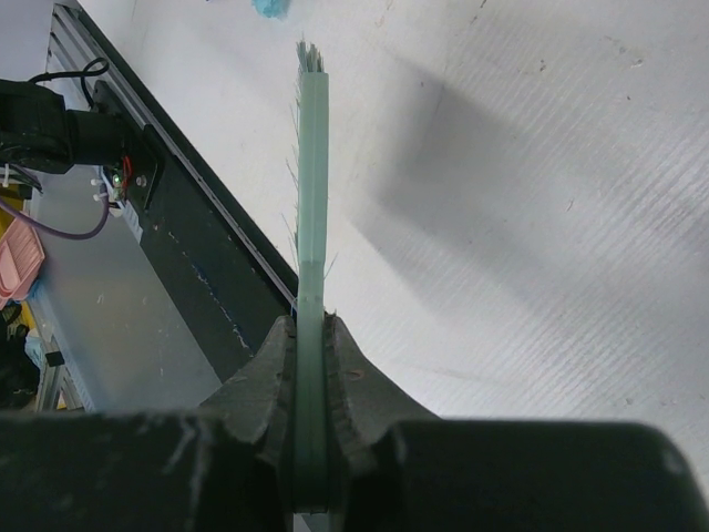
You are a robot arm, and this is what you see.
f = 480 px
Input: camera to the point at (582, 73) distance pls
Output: Its depth is about 24.4 cm.
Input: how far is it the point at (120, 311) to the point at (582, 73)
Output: My estimate is 59.9 cm.
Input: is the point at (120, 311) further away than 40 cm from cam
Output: yes
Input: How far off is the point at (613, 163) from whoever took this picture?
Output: Approximately 23.9 cm.
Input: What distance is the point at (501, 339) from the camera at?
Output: It's 28.2 cm away.
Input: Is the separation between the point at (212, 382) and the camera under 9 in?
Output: no
